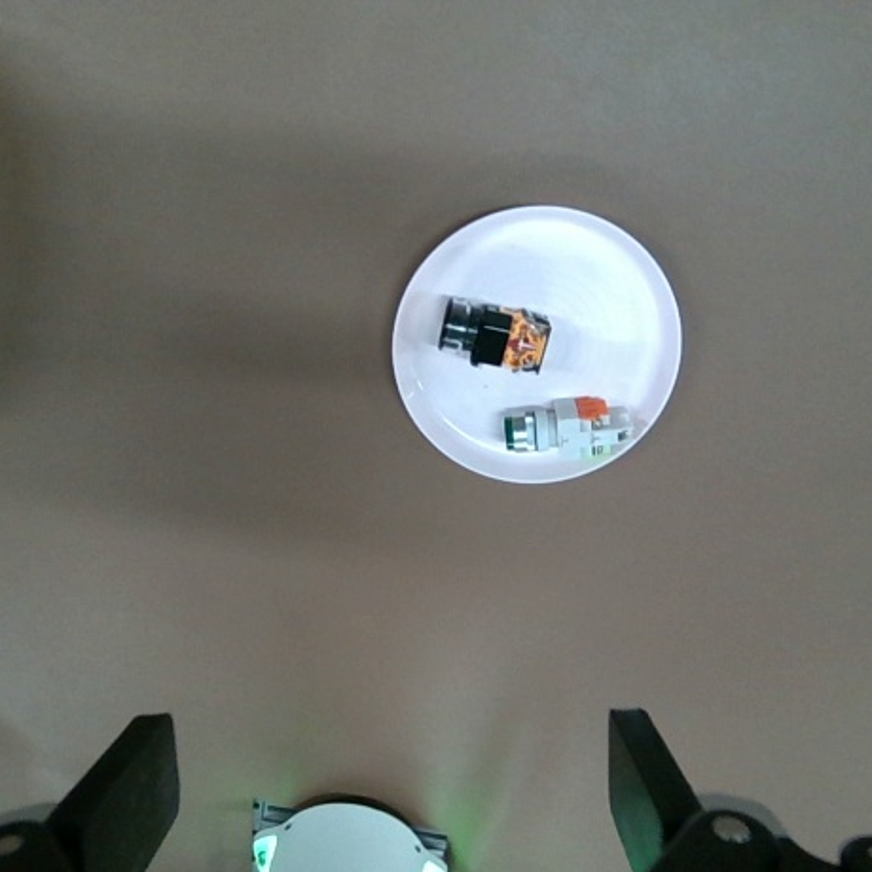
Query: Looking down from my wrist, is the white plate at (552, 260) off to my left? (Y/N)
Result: N.
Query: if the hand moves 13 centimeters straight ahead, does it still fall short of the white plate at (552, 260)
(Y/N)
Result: Y.
